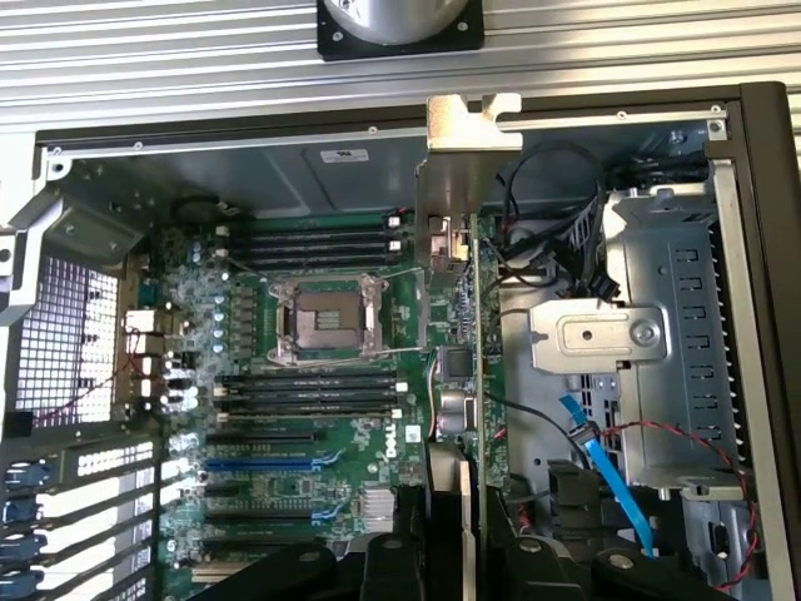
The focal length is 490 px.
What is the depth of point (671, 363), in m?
0.310
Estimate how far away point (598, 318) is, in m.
0.317
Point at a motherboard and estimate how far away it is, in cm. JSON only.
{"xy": [309, 357], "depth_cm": 41.0}
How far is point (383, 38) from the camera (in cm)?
46.0
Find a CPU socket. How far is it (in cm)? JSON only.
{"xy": [327, 313], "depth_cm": 41.5}
